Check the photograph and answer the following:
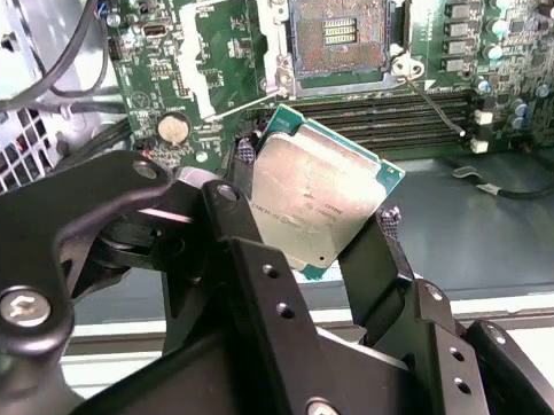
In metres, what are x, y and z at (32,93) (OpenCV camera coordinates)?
(-0.120, -0.056, 0.223)

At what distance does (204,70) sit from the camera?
28.9cm

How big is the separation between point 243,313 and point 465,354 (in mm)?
51

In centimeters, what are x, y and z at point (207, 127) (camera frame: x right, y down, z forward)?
(-4.7, -5.4, 31.0)

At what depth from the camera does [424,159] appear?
321mm

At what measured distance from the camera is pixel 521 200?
0.895 feet

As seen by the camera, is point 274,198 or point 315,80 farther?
point 315,80

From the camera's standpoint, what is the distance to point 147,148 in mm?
310

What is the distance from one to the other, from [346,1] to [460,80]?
0.09 m

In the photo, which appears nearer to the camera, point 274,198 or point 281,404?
point 281,404

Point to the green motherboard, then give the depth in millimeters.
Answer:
[197,76], 290 millimeters

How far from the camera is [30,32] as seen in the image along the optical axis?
0.952 ft

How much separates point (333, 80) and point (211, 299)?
0.23m

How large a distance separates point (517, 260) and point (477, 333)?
5.46 inches

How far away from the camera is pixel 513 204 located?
27.1 centimetres

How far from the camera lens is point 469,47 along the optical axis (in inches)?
10.96

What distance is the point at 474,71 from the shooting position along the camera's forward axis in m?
0.29

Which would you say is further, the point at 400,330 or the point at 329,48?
the point at 329,48

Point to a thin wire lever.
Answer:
(441, 111)
